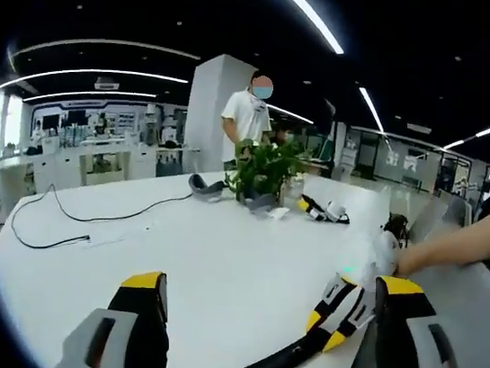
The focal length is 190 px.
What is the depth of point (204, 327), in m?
0.226
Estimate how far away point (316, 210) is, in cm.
72.2
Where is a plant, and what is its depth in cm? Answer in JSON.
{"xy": [266, 166], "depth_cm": 76.1}
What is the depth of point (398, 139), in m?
4.166
